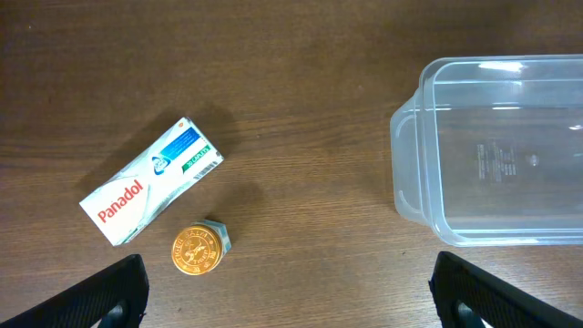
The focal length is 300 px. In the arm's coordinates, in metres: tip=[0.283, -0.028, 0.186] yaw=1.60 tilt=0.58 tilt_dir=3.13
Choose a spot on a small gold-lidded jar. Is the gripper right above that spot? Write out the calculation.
Small gold-lidded jar: at (201, 246)
Where the gripper would land: (286, 224)
Gap right in the image ≈ -0.067 m
Gap up in the image ≈ -0.014 m
Image right, in the arm's axes = (cos(yaw), sin(yaw)) = (cos(1.60), sin(1.60)) = (-0.029, 1.000)
Image up, in the arm's axes = (-sin(yaw), cos(yaw)) = (-1.000, -0.029)
Move = gap right · image right + gap up · image up = -0.067 · (-0.029, 1.000) + (-0.014) · (-1.000, -0.029) = (0.016, -0.067) m
Target = tip + move = (0.283, -0.028) + (0.016, -0.067) = (0.299, -0.095) m
Distance to move = √(0.016² + (-0.067)²) = 0.069 m
Lined up (within 0.02 m)? 0.069 ≥ 0.02, so no
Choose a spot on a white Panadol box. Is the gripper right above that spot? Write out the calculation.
White Panadol box: at (122, 206)
Where the gripper would land: (286, 224)
Gap right in the image ≈ -0.144 m
Gap up in the image ≈ 0.017 m
Image right, in the arm's axes = (cos(yaw), sin(yaw)) = (cos(1.60), sin(1.60)) = (-0.029, 1.000)
Image up, in the arm's axes = (-sin(yaw), cos(yaw)) = (-1.000, -0.029)
Move = gap right · image right + gap up · image up = -0.144 · (-0.029, 1.000) + 0.017 · (-1.000, -0.029) = (-0.013, -0.144) m
Target = tip + move = (0.283, -0.028) + (-0.013, -0.144) = (0.270, -0.172) m
Distance to move = √((-0.013)² + (-0.144)²) = 0.145 m
Lined up (within 0.02 m)? 0.145 ≥ 0.02, so no
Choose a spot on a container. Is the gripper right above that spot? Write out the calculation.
Container: at (486, 127)
Where the gripper would land: (286, 224)
Gap right in the image ≈ 0.209 m
Gap up in the image ≈ 0.101 m
Image right, in the arm's axes = (cos(yaw), sin(yaw)) = (cos(1.60), sin(1.60)) = (-0.029, 1.000)
Image up, in the arm's axes = (-sin(yaw), cos(yaw)) = (-1.000, -0.029)
Move = gap right · image right + gap up · image up = 0.209 · (-0.029, 1.000) + 0.101 · (-1.000, -0.029) = (-0.107, 0.206) m
Target = tip + move = (0.283, -0.028) + (-0.107, 0.206) = (0.176, 0.178) m
Distance to move = √((-0.107)² + 0.206²) = 0.232 m
Lined up (within 0.02 m)? 0.232 ≥ 0.02, so no
